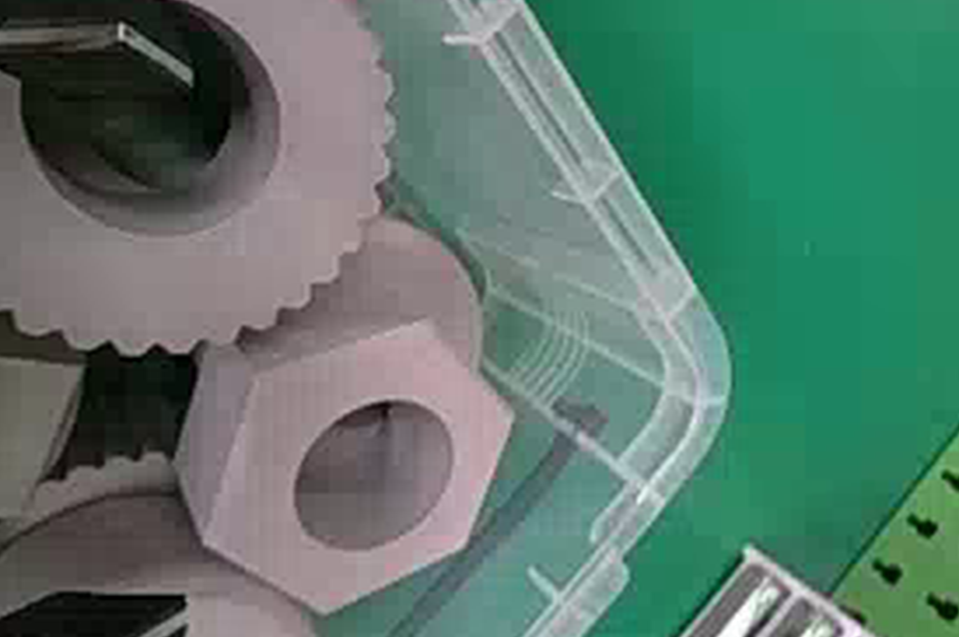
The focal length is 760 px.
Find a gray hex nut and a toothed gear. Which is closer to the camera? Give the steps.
Gray hex nut: at (334, 526), depth: about 23.6 cm
Toothed gear: at (103, 278), depth: about 16.2 cm
Comparison: 16.2 < 23.6
Closer: toothed gear
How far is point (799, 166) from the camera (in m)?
0.436
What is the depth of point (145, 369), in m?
0.269
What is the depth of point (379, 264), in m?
0.256
